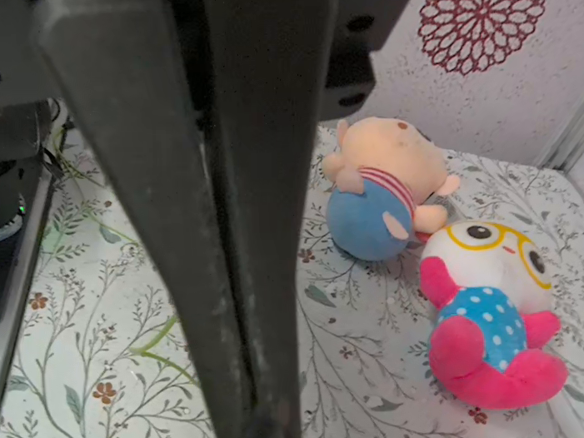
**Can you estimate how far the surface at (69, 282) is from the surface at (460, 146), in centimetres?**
Roughly 65.0 cm

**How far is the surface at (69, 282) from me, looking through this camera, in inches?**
Roughly 18.0 in

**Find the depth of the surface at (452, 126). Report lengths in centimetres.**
Roughly 86.2 cm

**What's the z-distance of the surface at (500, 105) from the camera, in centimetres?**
Roughly 84.8 cm

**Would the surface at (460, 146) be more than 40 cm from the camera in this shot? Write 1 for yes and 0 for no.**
1

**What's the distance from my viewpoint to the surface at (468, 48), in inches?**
Roughly 30.9 in

